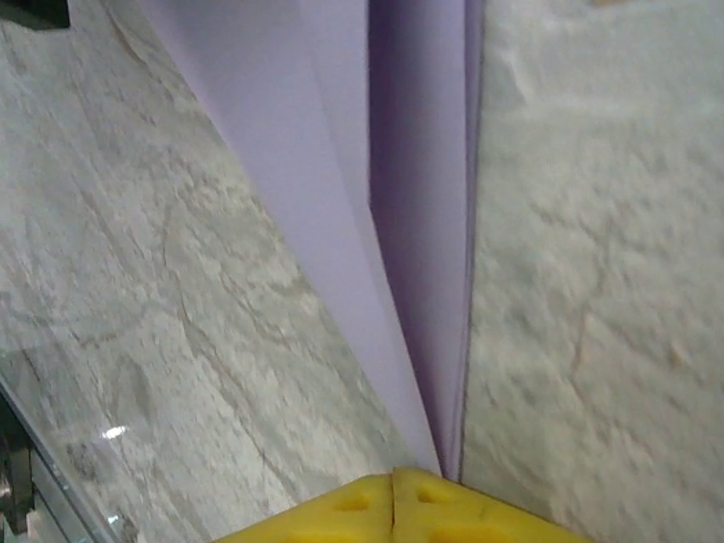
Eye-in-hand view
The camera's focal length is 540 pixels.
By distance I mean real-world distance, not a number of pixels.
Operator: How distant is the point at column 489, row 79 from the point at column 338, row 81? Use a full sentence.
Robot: Between the point at column 338, row 81 and the point at column 489, row 79, the distance is 0.028 metres.
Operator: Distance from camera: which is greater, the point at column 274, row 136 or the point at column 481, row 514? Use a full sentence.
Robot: Comparing the point at column 274, row 136 with the point at column 481, row 514, the object at greater depth is the point at column 274, row 136.
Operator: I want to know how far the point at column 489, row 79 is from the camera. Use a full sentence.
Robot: By my estimate, the point at column 489, row 79 is 0.073 metres from the camera.
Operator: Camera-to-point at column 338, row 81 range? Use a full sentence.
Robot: Measured from the camera, the point at column 338, row 81 is 0.091 metres away.
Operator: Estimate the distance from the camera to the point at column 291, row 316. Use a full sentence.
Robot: The distance between the lens and the point at column 291, row 316 is 0.111 metres.
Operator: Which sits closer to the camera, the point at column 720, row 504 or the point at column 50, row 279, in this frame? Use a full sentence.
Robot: From the camera's viewpoint, the closer of the point at column 720, row 504 and the point at column 50, row 279 is the point at column 720, row 504.
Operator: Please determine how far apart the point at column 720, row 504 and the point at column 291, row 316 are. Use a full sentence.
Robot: A straight line from the point at column 720, row 504 to the point at column 291, row 316 would be 0.079 metres long.
